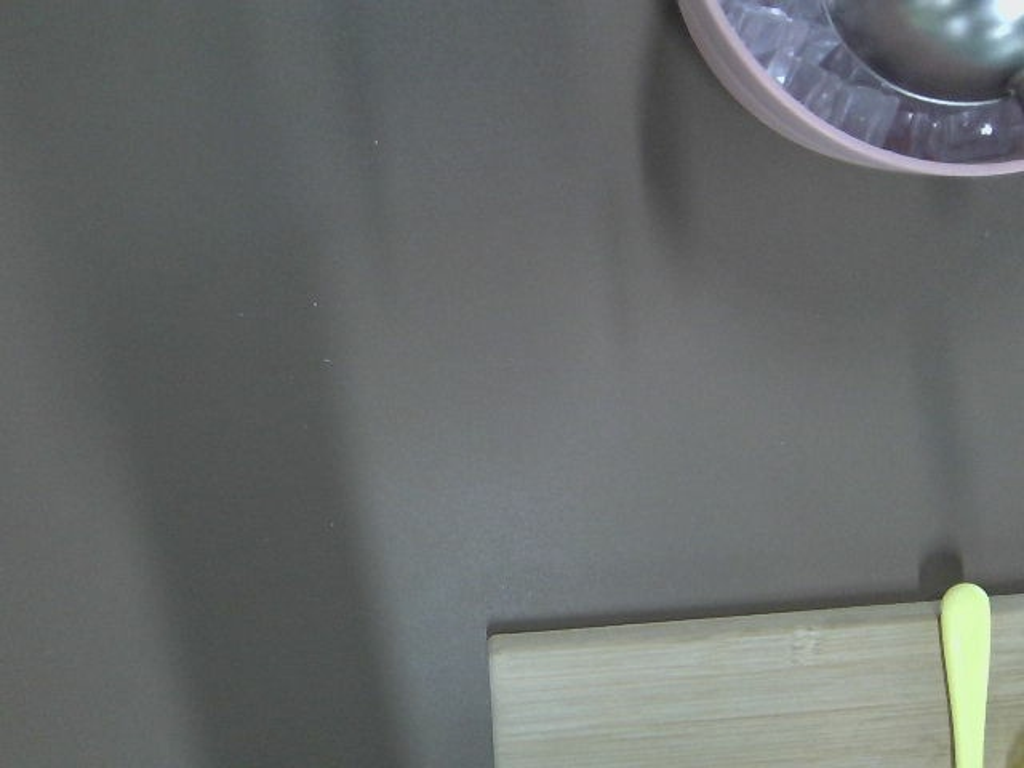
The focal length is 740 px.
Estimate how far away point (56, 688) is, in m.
0.338
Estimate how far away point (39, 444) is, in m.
0.326
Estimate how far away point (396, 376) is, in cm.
33.0
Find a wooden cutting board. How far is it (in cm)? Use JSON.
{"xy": [829, 688], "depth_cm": 34.4}
